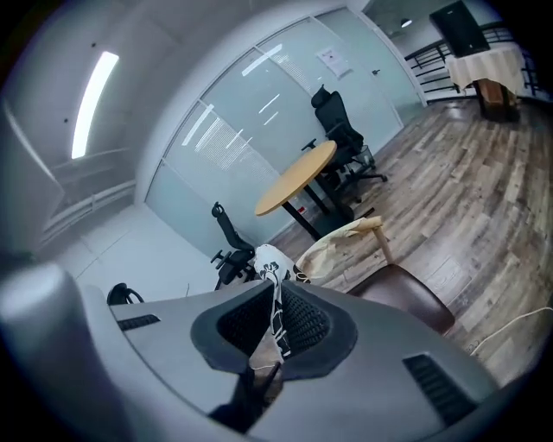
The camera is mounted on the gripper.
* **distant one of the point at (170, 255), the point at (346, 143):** point at (170, 255)
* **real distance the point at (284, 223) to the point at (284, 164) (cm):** 96
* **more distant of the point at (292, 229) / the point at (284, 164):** point at (292, 229)
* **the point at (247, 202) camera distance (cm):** 206
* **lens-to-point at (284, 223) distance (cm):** 223
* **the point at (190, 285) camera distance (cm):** 209
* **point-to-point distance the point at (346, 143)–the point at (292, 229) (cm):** 141
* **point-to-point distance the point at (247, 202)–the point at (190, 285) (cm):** 195
